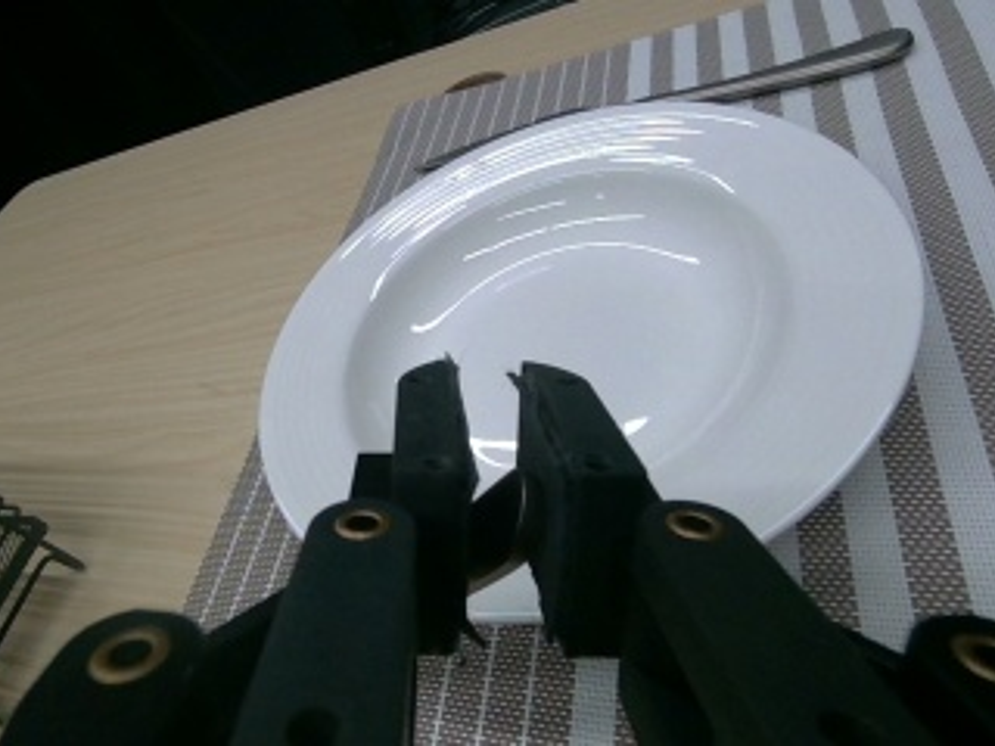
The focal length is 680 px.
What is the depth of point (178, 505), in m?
0.293
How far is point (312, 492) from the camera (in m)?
0.217
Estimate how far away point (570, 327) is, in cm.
25.0
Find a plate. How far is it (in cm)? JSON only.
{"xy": [660, 247], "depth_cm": 25.2}
